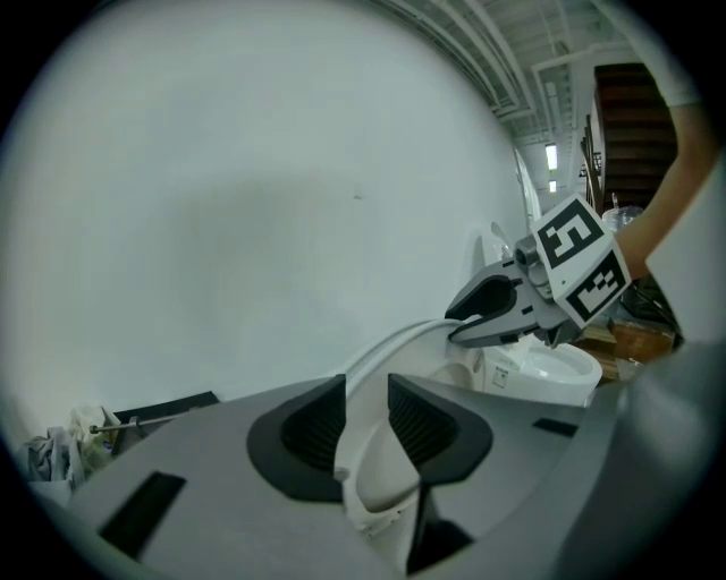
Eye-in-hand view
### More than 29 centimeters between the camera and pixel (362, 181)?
yes

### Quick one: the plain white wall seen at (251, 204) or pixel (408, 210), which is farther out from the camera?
pixel (408, 210)

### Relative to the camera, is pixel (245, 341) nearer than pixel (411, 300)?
yes

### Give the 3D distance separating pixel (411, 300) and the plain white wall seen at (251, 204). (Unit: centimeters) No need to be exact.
47 centimeters

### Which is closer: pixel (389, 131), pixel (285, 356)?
pixel (285, 356)

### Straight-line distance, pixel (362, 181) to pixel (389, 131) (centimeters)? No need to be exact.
23 centimeters

